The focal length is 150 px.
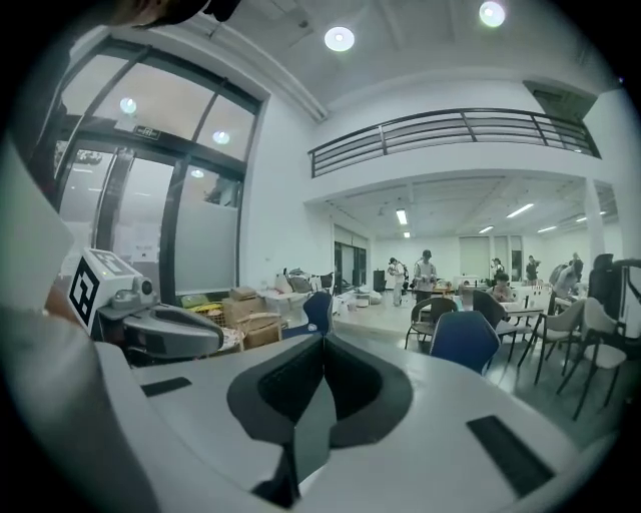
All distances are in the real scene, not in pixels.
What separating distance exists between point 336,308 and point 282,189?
3525mm

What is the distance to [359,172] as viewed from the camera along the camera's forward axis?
104.79 inches

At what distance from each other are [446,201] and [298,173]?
3.821 metres

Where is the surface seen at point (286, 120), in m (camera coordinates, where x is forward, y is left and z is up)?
(2.851, 0.865, 3.217)

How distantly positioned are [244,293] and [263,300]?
1.080 feet

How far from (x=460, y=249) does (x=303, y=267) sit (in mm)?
7637

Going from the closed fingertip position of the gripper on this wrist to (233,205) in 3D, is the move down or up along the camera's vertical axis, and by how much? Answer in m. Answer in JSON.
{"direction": "up", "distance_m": 0.944}

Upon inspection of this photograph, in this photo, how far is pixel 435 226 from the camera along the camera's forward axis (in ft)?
18.167

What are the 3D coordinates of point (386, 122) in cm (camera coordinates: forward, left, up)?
(246.2, -132.3, 282.2)

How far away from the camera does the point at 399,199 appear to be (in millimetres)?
3583

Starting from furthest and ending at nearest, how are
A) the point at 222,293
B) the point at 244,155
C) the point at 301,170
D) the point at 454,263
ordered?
the point at 454,263, the point at 301,170, the point at 244,155, the point at 222,293

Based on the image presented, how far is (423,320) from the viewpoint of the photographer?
6.470ft

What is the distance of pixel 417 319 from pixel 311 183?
334.1 centimetres

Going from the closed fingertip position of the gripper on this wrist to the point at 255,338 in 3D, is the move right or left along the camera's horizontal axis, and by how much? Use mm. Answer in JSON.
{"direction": "left", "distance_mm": 698}

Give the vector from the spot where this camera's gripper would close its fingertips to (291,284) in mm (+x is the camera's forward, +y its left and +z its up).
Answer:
(2120, 463, -364)

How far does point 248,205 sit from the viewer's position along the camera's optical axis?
2.283 m

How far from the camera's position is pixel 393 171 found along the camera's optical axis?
231.4 centimetres

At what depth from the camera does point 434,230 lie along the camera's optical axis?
239.34 inches

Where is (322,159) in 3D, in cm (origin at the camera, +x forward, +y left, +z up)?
(334.2, 3.5, 234.9)

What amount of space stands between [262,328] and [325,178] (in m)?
3.012

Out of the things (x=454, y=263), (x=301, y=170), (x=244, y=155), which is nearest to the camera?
(x=244, y=155)

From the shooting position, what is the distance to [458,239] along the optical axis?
6.037 metres

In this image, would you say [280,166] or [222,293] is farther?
[280,166]

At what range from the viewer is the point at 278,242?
2791 millimetres

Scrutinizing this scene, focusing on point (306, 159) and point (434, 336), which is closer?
point (434, 336)

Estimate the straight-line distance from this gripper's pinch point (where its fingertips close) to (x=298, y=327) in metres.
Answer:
1.897
